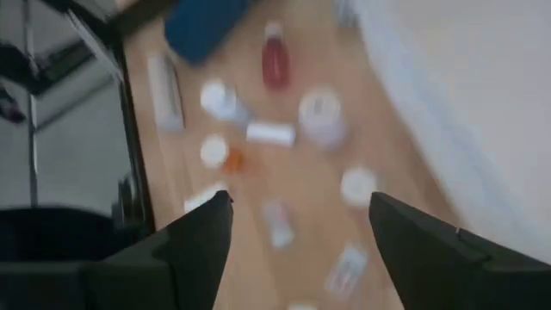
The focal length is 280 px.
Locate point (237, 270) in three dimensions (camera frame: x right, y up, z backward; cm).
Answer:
(-5.7, -18.0, -42.7)

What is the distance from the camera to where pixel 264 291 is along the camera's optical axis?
405mm

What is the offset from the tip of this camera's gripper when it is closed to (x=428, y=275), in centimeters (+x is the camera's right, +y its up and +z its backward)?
(2.9, -1.2, 3.9)

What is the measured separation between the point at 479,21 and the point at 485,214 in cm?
26.8

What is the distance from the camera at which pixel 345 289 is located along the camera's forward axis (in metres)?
0.368

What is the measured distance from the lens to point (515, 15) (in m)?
0.370

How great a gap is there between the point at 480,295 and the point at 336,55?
0.445 meters

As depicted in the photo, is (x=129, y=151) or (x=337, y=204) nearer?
(x=337, y=204)

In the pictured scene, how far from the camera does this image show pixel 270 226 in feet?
1.362

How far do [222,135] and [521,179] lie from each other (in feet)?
1.404

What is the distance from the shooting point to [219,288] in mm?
429

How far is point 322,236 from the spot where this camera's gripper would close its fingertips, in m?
0.308

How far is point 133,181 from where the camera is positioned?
530 mm

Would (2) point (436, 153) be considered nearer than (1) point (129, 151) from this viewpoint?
Yes

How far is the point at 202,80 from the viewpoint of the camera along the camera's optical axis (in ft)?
1.778

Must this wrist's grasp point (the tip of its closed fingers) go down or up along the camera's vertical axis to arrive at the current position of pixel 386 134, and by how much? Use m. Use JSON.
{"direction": "up", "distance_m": 0.047}

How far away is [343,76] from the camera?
1.440 feet

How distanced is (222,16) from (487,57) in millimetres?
432

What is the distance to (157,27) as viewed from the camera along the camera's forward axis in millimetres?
631

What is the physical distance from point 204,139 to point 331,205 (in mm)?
256

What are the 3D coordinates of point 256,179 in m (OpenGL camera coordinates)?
(-0.028, -0.041, -0.451)

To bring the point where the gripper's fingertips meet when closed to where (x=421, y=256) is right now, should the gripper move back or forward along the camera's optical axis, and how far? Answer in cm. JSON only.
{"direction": "back", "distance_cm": 3.7}

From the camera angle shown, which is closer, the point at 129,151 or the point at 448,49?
the point at 448,49

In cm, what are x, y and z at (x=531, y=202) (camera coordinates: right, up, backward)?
(30.0, -5.6, -31.8)

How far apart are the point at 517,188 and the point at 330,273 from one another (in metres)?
0.253
